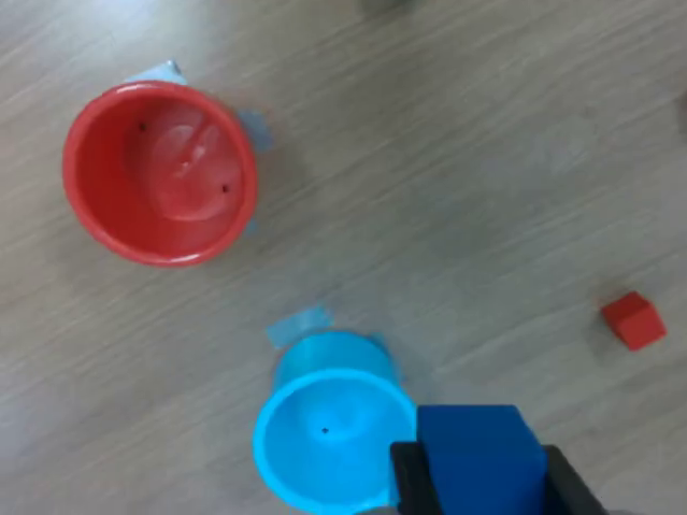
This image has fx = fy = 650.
the dark blue cube near (472,449) depth estimate: 0.14 m.
point (637,217) depth estimate: 0.43 m.
point (630,90) depth estimate: 0.40 m.
point (255,452) depth estimate: 0.39 m.
point (32,213) depth estimate: 0.41 m.
point (104,383) depth estimate: 0.45 m.
sensor-to-point (527,273) distance: 0.44 m.
sensor-to-point (352,226) distance: 0.42 m.
